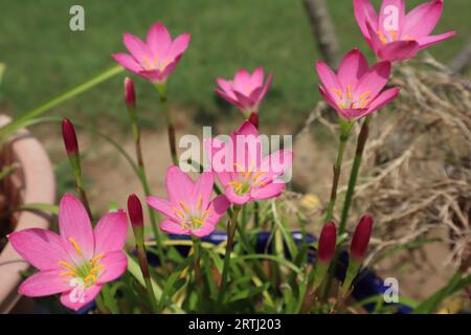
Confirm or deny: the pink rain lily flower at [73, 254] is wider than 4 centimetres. yep
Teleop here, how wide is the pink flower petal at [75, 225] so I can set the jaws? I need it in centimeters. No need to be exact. 2
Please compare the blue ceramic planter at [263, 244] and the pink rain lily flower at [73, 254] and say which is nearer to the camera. pink rain lily flower
